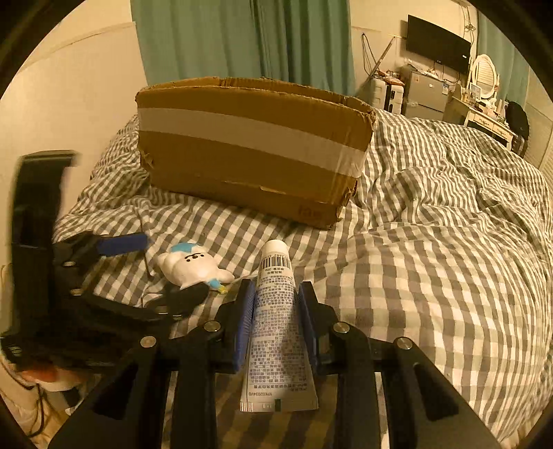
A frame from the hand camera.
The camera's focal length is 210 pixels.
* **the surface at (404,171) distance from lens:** 31.6 centimeters
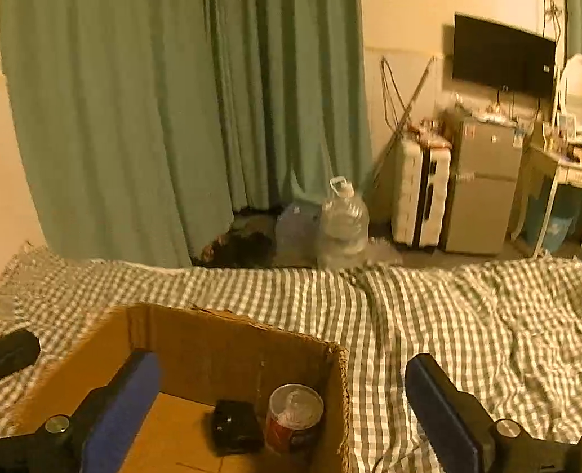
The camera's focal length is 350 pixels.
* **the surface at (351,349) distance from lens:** 49.2 centimeters
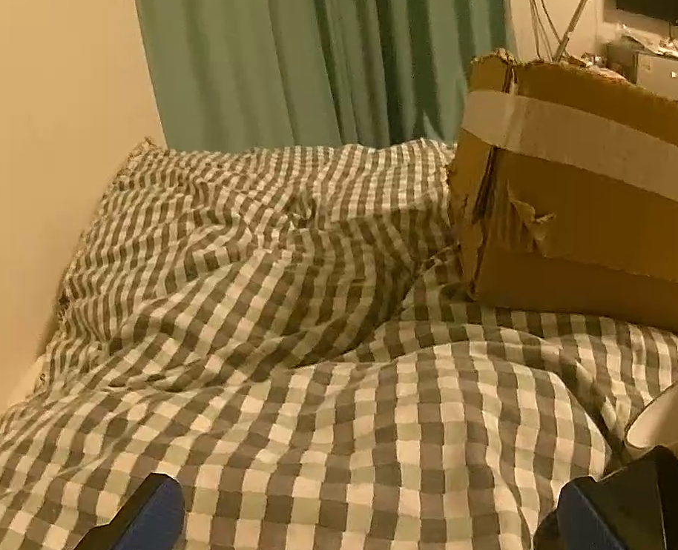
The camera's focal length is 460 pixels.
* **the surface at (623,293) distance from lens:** 23.8 centimeters
